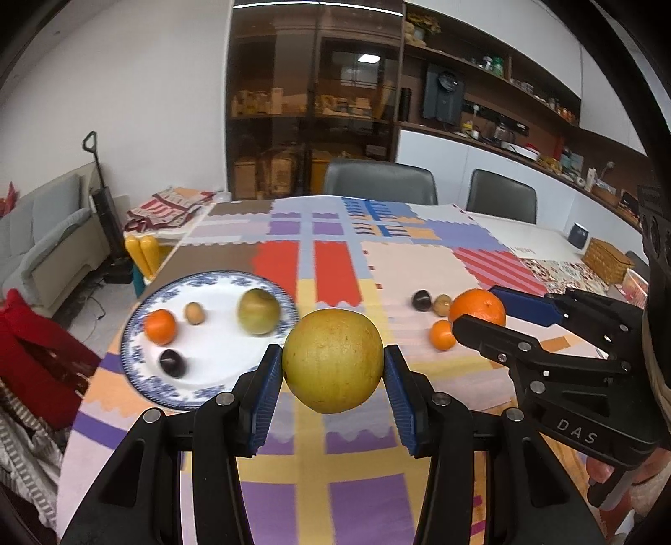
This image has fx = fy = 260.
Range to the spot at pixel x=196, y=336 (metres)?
0.258

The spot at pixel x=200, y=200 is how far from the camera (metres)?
1.237

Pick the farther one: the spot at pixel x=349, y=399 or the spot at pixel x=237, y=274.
spot at pixel x=237, y=274

